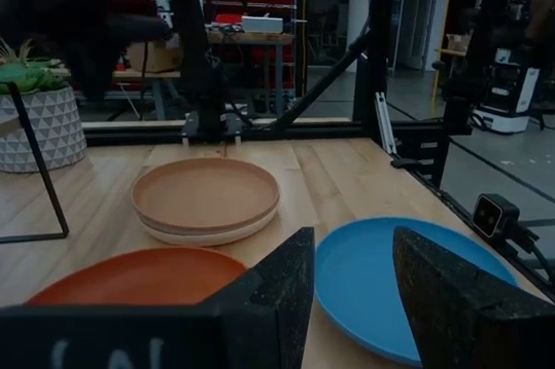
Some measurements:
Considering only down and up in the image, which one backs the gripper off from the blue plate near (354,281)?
up
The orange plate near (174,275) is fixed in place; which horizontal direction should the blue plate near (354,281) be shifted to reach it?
left
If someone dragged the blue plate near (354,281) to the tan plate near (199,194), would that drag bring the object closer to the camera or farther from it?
farther
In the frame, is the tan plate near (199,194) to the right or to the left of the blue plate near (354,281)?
left
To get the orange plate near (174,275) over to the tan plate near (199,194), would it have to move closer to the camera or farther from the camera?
farther
